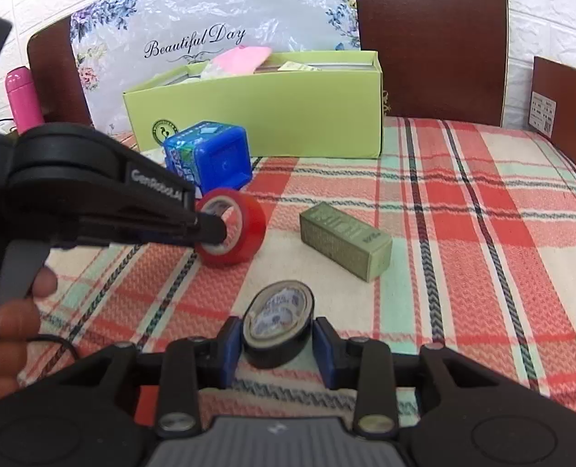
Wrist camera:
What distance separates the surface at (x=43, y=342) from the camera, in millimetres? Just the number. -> 165
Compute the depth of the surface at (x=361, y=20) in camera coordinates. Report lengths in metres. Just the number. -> 0.374
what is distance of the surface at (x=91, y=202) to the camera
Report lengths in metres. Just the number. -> 0.105
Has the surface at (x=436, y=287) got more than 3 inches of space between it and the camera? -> Yes.
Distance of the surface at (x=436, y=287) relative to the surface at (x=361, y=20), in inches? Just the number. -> 14.3
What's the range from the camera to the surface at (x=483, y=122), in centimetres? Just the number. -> 40.6
